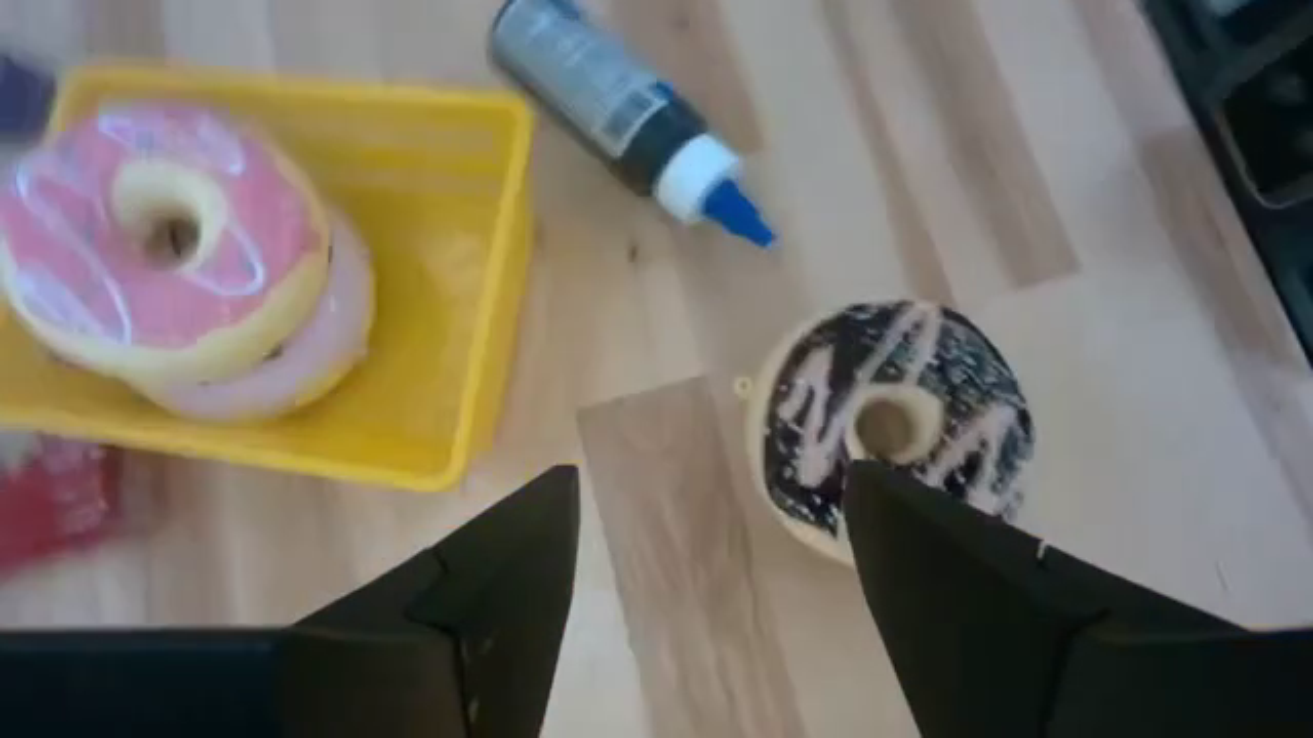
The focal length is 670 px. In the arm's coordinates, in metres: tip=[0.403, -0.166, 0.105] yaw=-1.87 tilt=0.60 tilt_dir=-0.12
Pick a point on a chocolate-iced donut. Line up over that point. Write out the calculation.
Chocolate-iced donut: at (893, 423)
Where the gripper would land: (735, 515)
Error right in the picture ≈ 0.049 m
Error up in the picture ≈ 0.025 m
Picture right, in the arm's axes = (cos(yaw), sin(yaw)) = (cos(-1.87), sin(-1.87)) = (-0.295, -0.956)
Picture up, in the arm's axes = (-sin(yaw), cos(yaw)) = (0.956, -0.295)
Move = error right × picture right + error up × picture up = 0.049 × (-0.295, -0.956) + 0.025 × (0.956, -0.295) = (0.009, -0.054) m
Goal = tip + move = (0.403, -0.166) + (0.009, -0.054) = (0.412, -0.220) m
Distance to move = √(0.009² + (-0.054)²) = 0.055 m
Lined up before the move (within 0.02 m)? 0.055 ≥ 0.02, so no
